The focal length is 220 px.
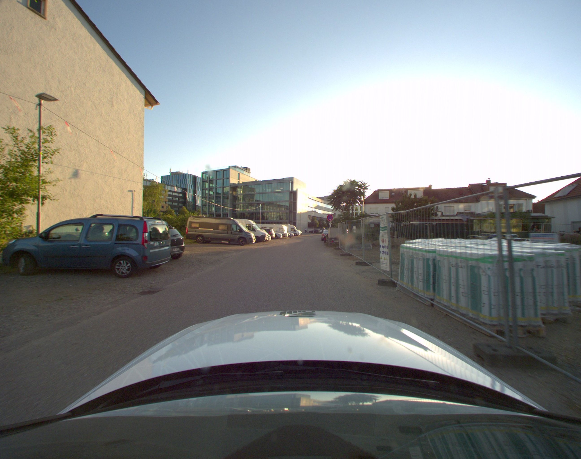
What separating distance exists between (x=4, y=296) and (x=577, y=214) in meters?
47.3

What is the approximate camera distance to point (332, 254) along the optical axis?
43.6 feet

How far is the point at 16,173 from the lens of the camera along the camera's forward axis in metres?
7.57

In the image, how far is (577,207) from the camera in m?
27.2

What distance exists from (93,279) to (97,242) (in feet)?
3.40

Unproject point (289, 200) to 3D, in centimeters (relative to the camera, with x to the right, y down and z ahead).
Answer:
(-162, -957, 7631)

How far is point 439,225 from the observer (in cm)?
1925

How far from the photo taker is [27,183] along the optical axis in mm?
8257

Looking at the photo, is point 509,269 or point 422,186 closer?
point 509,269

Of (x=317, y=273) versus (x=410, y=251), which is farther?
(x=317, y=273)

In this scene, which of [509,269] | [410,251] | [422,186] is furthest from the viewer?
[422,186]

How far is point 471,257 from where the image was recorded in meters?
3.37

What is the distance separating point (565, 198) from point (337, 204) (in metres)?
32.5

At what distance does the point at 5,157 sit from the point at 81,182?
11.7 ft

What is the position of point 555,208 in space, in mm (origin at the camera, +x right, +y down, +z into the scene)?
(37144, -2707, 30983)

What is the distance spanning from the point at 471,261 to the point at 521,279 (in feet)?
2.03

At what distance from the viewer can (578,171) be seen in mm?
1804

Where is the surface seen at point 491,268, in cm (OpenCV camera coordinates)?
(283, 58, 313)

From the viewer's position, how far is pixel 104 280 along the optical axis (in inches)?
240

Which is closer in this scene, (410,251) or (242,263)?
(410,251)

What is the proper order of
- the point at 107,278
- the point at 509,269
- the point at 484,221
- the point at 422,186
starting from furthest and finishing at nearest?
the point at 422,186 > the point at 484,221 > the point at 107,278 > the point at 509,269

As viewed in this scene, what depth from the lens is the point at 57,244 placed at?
6319mm

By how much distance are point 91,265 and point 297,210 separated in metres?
68.8
